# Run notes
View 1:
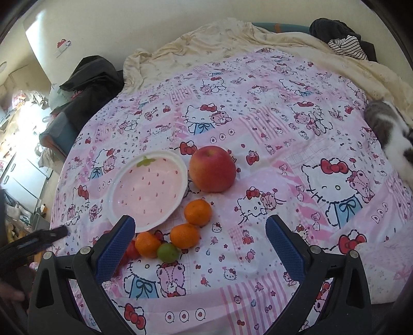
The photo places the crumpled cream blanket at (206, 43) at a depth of 98.9 centimeters.
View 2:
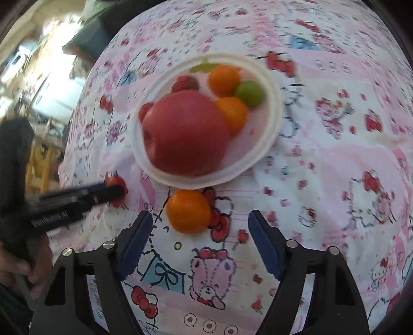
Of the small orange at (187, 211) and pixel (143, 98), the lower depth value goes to the small orange at (187, 211).
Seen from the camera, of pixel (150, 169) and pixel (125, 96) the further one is pixel (125, 96).
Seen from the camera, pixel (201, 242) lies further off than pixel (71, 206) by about 5.4 centimeters.
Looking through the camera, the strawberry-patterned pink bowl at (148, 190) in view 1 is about 33.1 centimeters away.
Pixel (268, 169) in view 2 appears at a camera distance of 14.5 centimeters.
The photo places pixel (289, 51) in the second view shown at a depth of 14.6 centimeters.
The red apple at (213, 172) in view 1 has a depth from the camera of 25.0 centimeters.
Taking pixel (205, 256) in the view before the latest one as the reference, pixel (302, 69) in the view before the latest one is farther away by 25.5 centimeters.
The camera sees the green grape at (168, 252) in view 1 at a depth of 20.6 centimeters.
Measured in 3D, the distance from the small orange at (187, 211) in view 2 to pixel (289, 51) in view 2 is 24.2 centimeters.
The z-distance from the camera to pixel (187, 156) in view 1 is 34.7 centimeters.
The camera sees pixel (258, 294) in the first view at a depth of 14.0 centimeters.
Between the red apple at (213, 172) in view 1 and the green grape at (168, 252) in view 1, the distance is 14.0 centimeters.
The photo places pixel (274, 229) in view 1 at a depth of 9.4 centimeters.
